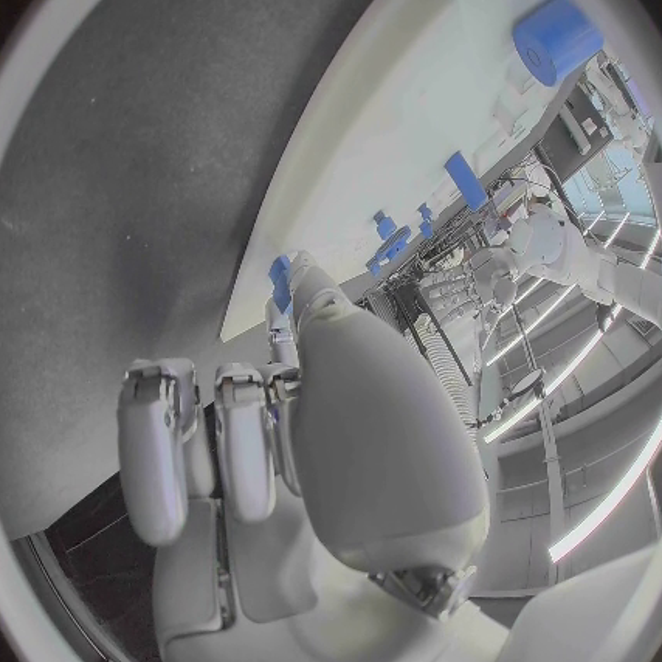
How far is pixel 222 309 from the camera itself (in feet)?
0.494

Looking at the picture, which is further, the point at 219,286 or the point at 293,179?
the point at 219,286

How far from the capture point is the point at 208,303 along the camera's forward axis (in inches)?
5.10

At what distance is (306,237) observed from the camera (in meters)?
0.108

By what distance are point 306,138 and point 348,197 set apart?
0.112ft

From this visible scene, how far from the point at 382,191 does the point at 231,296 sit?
4.60 inches

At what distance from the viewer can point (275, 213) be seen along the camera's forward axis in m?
0.092

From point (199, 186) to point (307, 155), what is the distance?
1.68 inches

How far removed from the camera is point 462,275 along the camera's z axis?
38.1 centimetres

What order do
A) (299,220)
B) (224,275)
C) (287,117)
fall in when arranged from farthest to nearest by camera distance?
(224,275)
(299,220)
(287,117)

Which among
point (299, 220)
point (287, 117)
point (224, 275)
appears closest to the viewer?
point (287, 117)

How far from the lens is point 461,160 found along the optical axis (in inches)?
4.75

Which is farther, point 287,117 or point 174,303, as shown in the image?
point 174,303

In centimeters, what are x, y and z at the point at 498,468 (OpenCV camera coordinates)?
(254.1, 165.0, 228.5)

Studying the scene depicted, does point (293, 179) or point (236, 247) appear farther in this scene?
point (236, 247)

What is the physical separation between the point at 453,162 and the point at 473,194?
0.025 meters

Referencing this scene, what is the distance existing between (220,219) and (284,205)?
0.098 feet

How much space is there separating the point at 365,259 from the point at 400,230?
0.060 metres

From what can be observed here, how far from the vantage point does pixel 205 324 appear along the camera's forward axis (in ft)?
0.487

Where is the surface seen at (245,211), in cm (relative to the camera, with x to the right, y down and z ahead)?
(-4.1, -4.7, 9.1)

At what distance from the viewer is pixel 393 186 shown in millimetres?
116

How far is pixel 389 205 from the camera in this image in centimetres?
13.8

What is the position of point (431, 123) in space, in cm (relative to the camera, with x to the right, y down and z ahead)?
(4.9, -8.3, 7.8)
